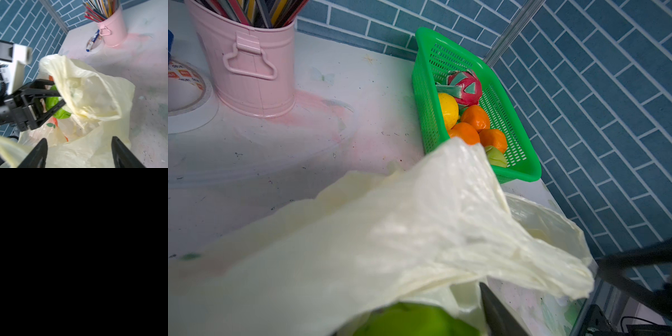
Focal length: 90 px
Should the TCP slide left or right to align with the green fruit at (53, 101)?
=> left
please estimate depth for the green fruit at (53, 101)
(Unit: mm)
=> 179mm
